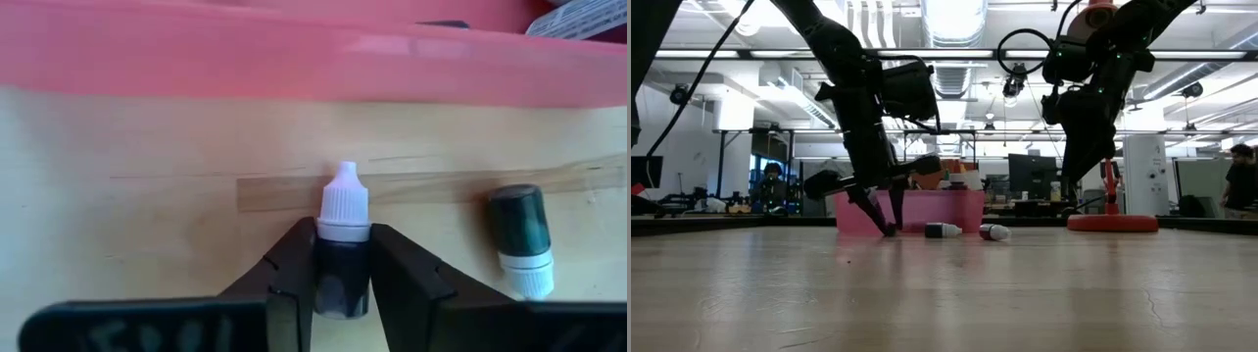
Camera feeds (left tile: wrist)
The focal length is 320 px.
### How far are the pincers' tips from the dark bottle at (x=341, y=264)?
2.0 centimetres

